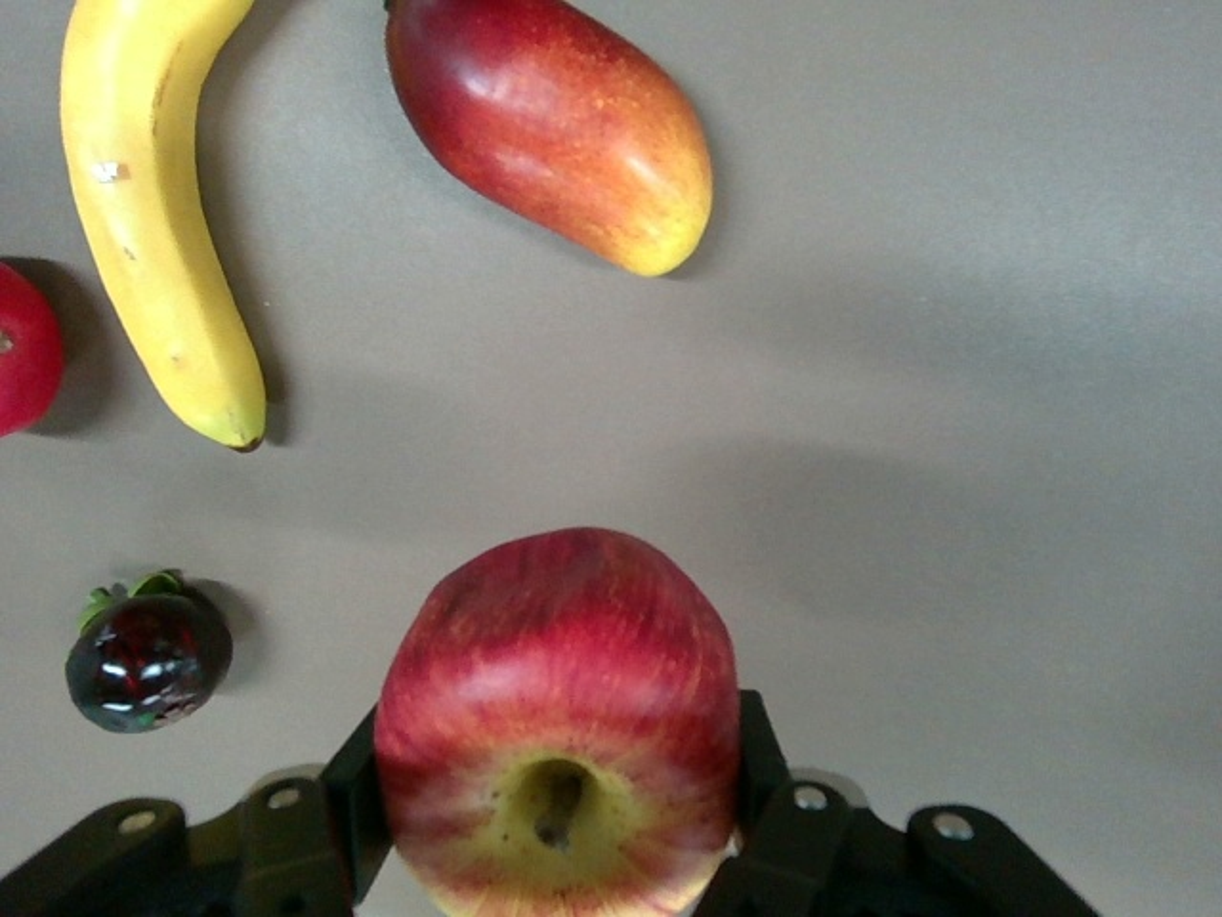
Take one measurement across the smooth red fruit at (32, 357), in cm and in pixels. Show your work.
Physical span ≈ 5.3 cm
Edge pixels: (32, 285), (32, 425)
Apparent span = 425 − 285 = 140 px
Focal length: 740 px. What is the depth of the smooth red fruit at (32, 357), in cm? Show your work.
Depth = focal length × physical span ÷ apparent span = 740 × 5.3 ÷ 140 = 28.0 cm
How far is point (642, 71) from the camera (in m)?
0.224
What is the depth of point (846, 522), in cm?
31.1
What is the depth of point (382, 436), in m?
0.312
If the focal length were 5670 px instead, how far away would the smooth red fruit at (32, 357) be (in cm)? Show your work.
Depth = focal length × physical span ÷ apparent span = 5670 × 5.3 ÷ 140 = 214.7 cm
